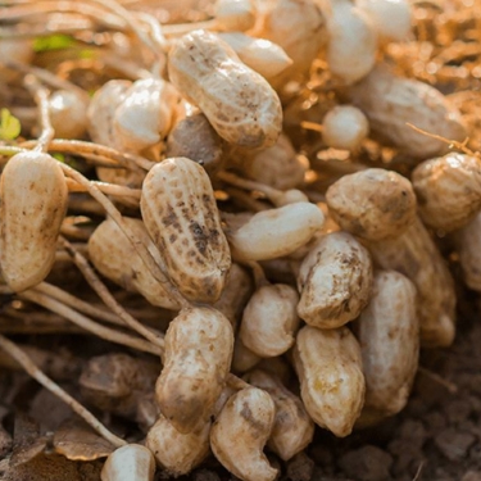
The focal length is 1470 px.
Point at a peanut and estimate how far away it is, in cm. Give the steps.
Pixel: (186, 227)
Edge pixels: (166, 159), (209, 302)
Apparent size = sqrt((209 - 166)^2 + (302 - 159)^2) = 149 px
Real size: about 3.5 cm
Distance = focal length * real size / apparent size = 1470 * 3.5 / 149 = 34.5 cm
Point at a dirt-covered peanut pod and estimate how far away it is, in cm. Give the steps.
Pixel: (389, 344)
Edge pixels: (385, 416), (393, 271)
Apparent size = sqrt((393 - 385)^2 + (416 - 271)^2) = 145 px
Real size: about 3.6 cm
Distance = focal length * real size / apparent size = 1470 * 3.6 / 145 = 36.5 cm
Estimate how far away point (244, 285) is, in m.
0.370
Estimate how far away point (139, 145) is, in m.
0.372
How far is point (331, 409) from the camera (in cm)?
34.9
